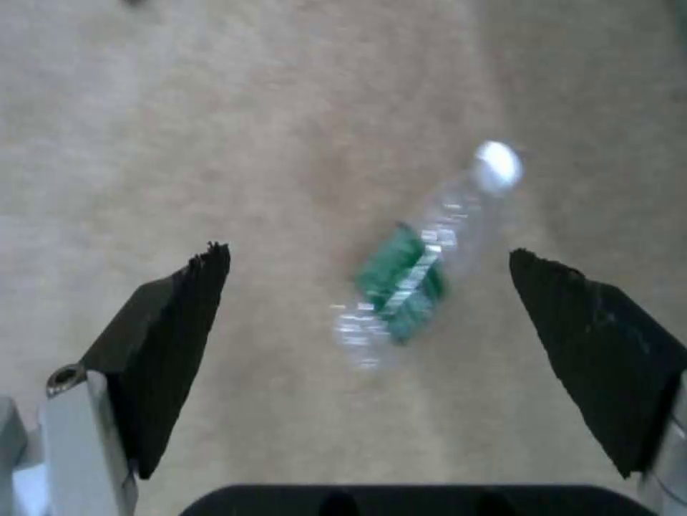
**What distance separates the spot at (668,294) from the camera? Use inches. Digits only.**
11.9

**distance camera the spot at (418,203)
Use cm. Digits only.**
33.7

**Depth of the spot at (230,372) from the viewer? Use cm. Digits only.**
34.6

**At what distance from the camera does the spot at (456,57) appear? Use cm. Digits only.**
34.8

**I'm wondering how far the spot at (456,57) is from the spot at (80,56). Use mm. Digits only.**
425

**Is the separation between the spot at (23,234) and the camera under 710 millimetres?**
yes

